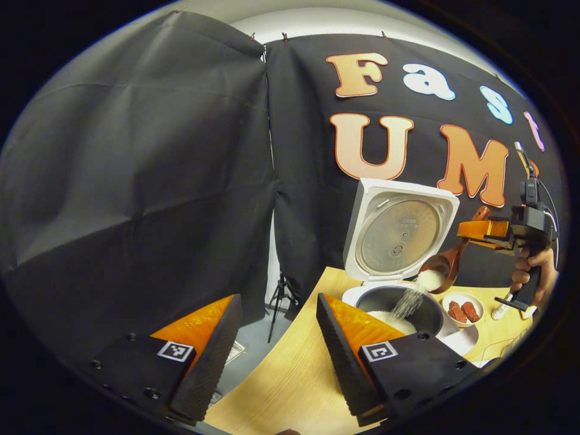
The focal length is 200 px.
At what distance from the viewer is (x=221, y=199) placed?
630 millimetres

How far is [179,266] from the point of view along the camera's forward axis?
1.621 feet

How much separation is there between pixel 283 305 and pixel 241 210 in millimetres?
898

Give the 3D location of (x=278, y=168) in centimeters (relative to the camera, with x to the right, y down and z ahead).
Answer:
(-5.4, -26.8, 89.6)

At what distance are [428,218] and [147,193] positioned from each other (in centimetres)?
64.9

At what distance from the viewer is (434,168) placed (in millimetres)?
559

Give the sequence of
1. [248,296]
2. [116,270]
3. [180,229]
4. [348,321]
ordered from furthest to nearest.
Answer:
[248,296]
[180,229]
[116,270]
[348,321]

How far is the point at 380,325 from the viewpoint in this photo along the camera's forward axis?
9.0 cm

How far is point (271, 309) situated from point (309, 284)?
46.4cm

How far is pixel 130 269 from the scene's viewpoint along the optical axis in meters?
0.348

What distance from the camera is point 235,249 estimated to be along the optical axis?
0.727 m

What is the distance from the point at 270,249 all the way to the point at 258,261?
12.6cm

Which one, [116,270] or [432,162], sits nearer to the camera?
[116,270]

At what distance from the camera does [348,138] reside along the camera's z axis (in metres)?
0.723

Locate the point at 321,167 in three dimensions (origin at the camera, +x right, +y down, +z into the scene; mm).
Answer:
(145, -264, 855)

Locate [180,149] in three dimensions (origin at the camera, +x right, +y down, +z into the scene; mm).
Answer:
(-299, -216, 441)

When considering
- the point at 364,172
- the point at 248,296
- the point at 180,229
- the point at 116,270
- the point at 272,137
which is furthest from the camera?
the point at 248,296

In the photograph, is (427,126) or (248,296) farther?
(248,296)

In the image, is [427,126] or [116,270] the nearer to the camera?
[116,270]

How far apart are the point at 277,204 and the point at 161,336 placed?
35.44 inches

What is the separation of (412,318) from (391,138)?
0.690 metres

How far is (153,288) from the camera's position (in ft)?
1.338

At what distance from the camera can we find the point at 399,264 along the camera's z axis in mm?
401
